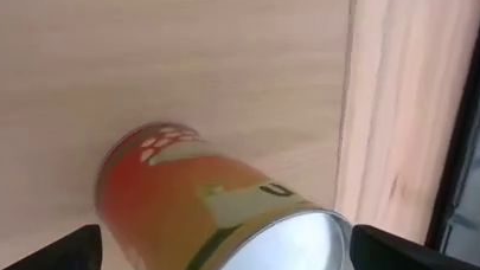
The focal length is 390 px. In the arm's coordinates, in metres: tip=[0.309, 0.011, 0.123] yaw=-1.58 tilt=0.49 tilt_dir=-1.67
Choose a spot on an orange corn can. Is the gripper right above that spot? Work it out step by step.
Orange corn can: at (211, 242)
Spot straight below the gripper: (219, 225)
Gap right in the image ≈ -0.004 m
Gap up in the image ≈ -0.003 m
Image right, in the arm's axes = (cos(yaw), sin(yaw)) = (cos(-1.58), sin(-1.58)) = (-0.009, -1.000)
Image up, in the arm's axes = (-sin(yaw), cos(yaw)) = (1.000, -0.009)
Move = gap right × image right + gap up × image up = -0.004 × (-0.009, -1.000) + (-0.003) × (1.000, -0.009) = (-0.003, 0.004) m
Goal = tip + move = (0.309, 0.011) + (-0.003, 0.004) = (0.306, 0.015) m
Distance to move = √((-0.003)² + 0.004²) = 0.005 m
Lined up (within 0.02 m)? 0.005 < 0.02, so yes
